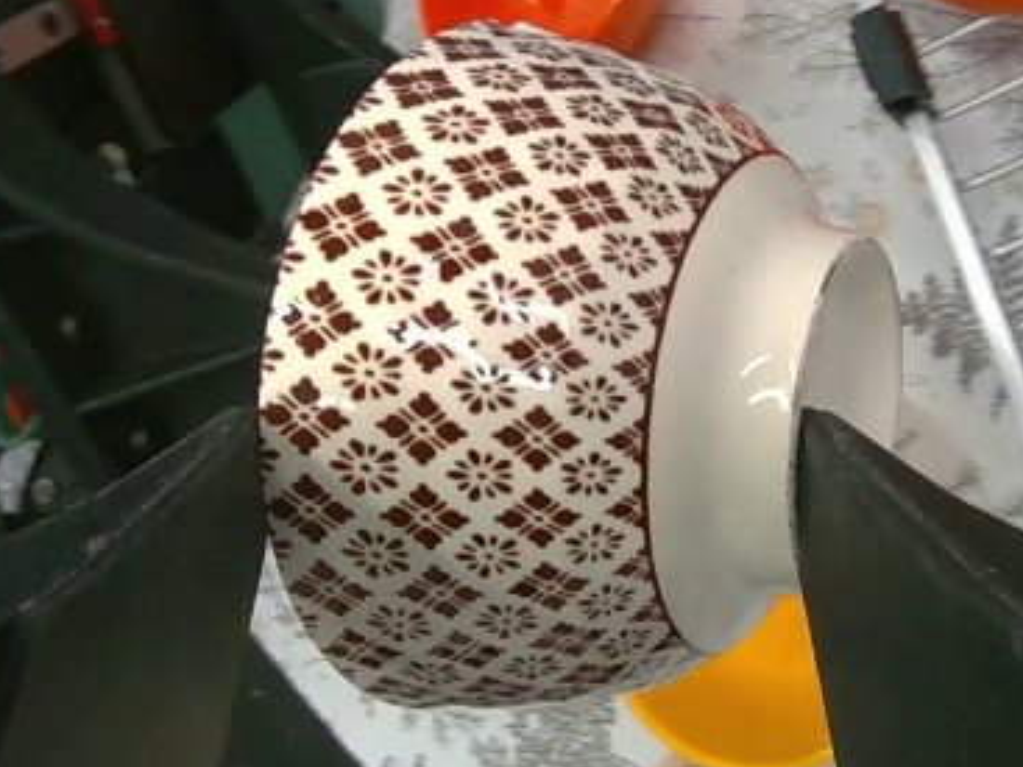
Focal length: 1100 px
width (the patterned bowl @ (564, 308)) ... 0.075 m
